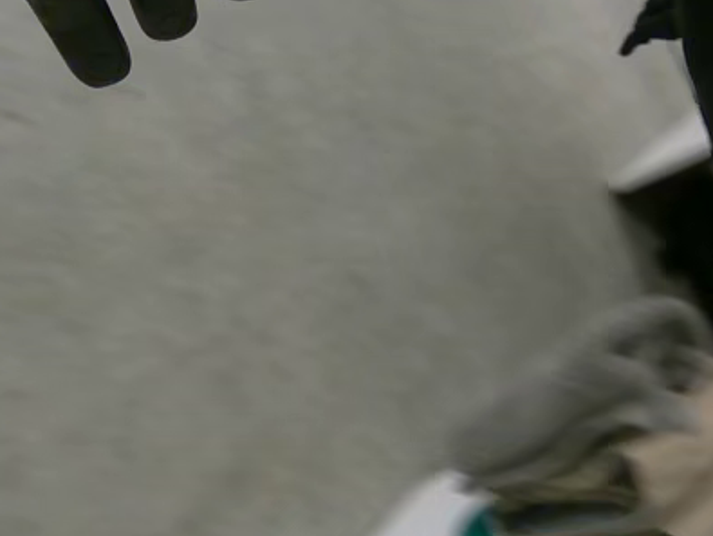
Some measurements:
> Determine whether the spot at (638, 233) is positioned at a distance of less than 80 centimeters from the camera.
no
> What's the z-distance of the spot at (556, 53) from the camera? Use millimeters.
It's about 1704 millimeters away.
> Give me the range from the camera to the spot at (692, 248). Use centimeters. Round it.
Approximately 174 centimeters.
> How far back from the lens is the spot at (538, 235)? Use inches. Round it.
About 53 inches.
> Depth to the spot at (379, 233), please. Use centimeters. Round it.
Roughly 103 centimeters.
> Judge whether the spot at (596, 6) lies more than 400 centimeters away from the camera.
no
